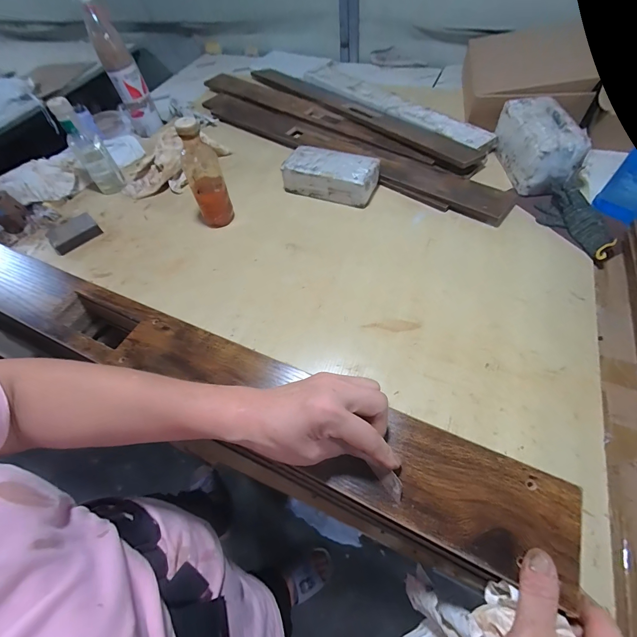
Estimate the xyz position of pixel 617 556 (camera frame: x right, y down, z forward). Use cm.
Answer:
(32.9, 26.1, 34.4)

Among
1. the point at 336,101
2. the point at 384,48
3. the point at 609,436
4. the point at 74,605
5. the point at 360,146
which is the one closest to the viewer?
the point at 74,605

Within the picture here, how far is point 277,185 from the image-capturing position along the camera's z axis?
0.765 meters

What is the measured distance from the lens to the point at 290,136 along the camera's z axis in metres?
0.857

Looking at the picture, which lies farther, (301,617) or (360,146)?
(301,617)

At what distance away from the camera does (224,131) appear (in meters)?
0.921

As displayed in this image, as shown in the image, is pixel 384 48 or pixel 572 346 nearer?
pixel 572 346

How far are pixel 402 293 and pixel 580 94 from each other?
25.63 inches

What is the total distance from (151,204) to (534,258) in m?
0.844

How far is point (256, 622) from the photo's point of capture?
13.97 inches

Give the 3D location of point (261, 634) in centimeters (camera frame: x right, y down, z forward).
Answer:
(-6.3, 35.0, 34.6)

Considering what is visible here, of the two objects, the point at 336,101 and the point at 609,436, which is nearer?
the point at 609,436

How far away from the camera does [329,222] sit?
0.670 m

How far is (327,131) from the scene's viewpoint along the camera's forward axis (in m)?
0.814

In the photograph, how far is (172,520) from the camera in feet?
1.116

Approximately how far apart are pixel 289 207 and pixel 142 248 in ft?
1.096

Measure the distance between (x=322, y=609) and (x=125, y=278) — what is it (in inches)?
43.61

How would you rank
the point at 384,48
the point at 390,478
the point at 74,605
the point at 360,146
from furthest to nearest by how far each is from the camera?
the point at 384,48 → the point at 360,146 → the point at 390,478 → the point at 74,605

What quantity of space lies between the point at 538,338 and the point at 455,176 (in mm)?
396

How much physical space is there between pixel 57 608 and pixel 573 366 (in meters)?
0.595

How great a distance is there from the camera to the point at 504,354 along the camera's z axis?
0.477 meters

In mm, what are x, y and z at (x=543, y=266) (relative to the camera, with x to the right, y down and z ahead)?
(409, -95, 569)

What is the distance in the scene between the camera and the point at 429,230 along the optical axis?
62.9cm
